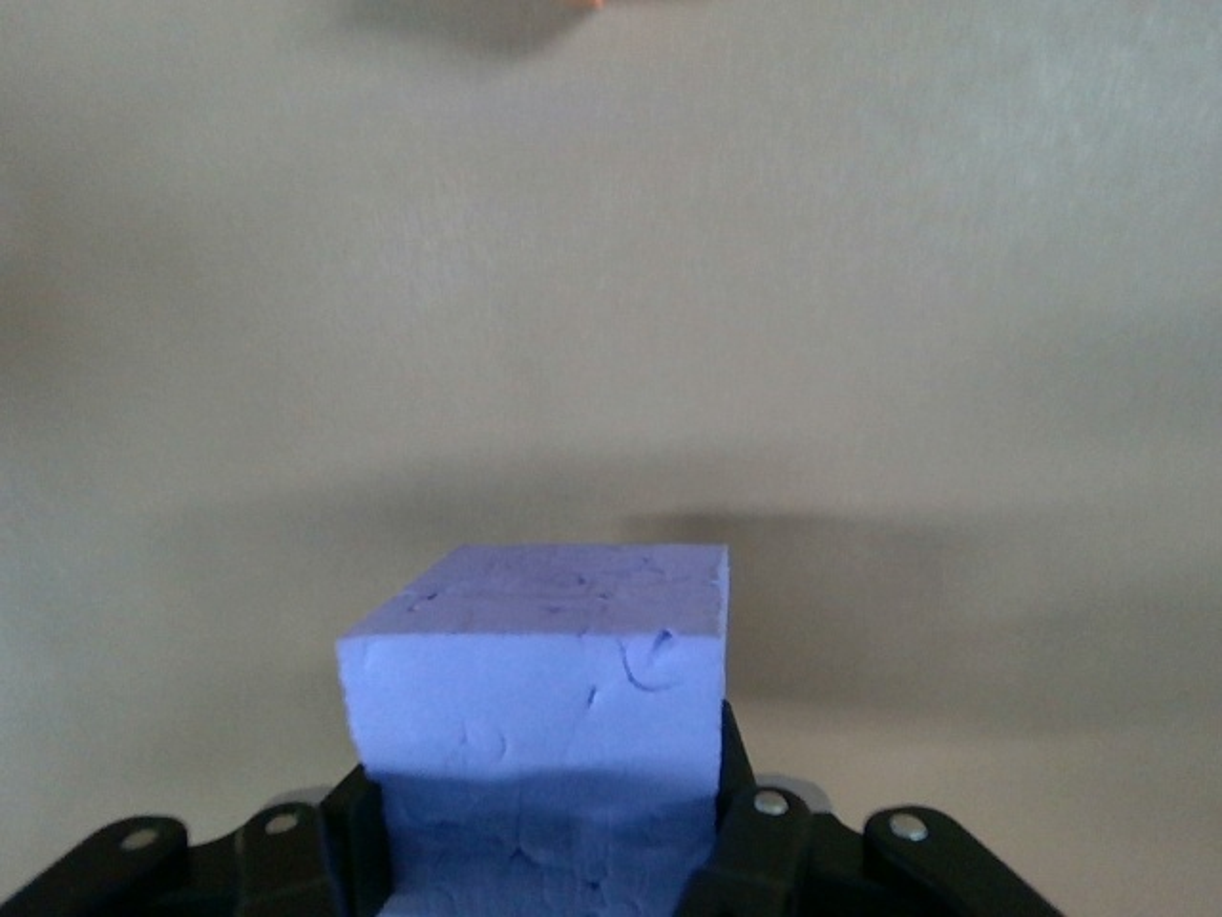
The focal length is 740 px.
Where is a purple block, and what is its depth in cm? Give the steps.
Pixel: (537, 688)
Edge pixels: (352, 730), (718, 730)
Size in pixels = 718 - 352 = 366 px
Actual size ~ 5.8 cm
Distance from the camera = focal length * actual size / size in pixels = 740 * 5.8 / 366 = 11.7 cm
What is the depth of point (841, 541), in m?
0.205
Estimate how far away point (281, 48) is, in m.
0.214
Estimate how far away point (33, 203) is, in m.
0.246
